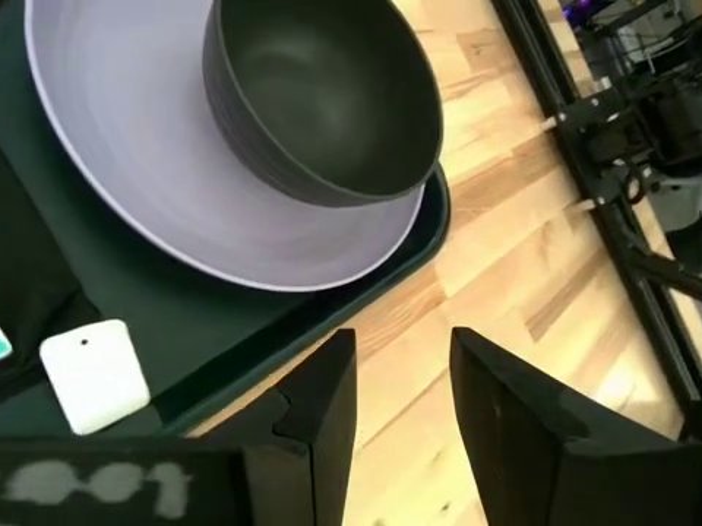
Work out how far point 363,284 is from point 28,291. Use centimeters. Reply in plain English. The distance separating point 363,284 and point 28,291 is roughly 18.5 cm.
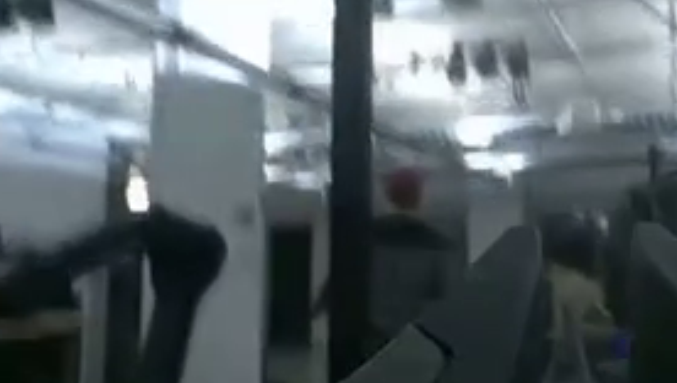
Work out how far point 555,182 is from point 508,254. Use centimeters. Reply in plain English. The distance separating point 555,182 and point 508,254 is roughly 487.6 cm.
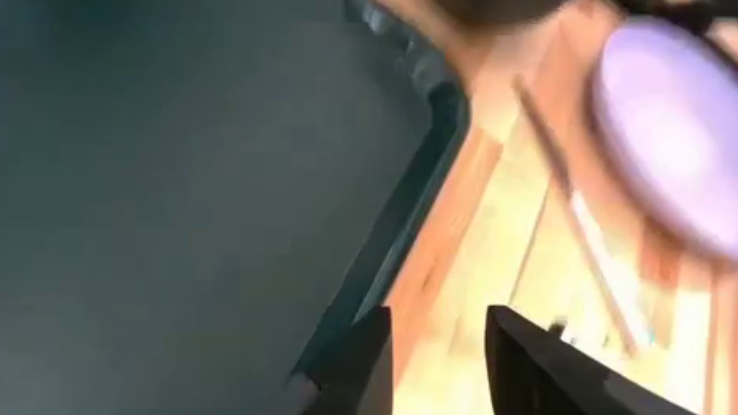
Work out how far point 301,356 is from point 407,52. Use centimeters. Reply in plain English. The distance separating point 301,356 and point 407,52 is roughly 23.0 cm.
